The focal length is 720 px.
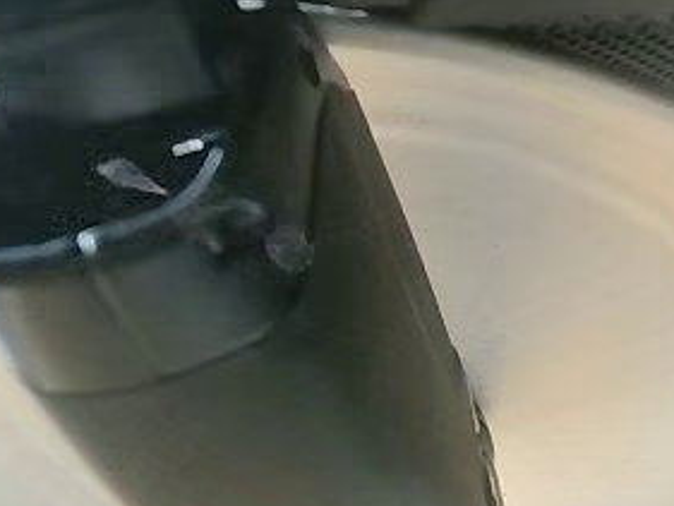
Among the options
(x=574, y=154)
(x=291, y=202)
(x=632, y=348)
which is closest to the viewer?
(x=291, y=202)

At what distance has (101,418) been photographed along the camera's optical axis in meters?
0.072

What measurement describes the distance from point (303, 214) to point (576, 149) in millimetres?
42

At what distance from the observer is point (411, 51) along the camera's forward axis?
0.237 feet

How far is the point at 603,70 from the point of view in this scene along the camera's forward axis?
7.0cm

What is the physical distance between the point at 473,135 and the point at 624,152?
18 millimetres

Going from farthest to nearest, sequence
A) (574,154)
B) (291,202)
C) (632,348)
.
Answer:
1. (632,348)
2. (574,154)
3. (291,202)

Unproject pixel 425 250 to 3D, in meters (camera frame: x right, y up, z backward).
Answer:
(0.014, 0.001, -0.118)

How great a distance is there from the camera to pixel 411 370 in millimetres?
72

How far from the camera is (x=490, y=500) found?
102mm

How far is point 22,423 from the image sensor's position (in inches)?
7.05

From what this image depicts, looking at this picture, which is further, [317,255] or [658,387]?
[658,387]

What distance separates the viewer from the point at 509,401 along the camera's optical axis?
14.4 cm

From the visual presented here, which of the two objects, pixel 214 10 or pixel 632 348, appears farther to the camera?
pixel 632 348

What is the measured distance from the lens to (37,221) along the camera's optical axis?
0.067 meters

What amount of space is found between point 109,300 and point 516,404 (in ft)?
0.329

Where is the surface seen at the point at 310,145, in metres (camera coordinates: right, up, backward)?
(-0.002, 0.008, -0.060)

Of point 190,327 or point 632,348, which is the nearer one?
point 190,327

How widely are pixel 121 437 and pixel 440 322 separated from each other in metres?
0.035

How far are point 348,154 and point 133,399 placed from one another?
29 millimetres

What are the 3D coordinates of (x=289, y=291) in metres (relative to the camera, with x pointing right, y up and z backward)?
(-0.004, -0.003, -0.059)

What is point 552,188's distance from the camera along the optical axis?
9.6 centimetres

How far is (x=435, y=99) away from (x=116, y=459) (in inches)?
1.94
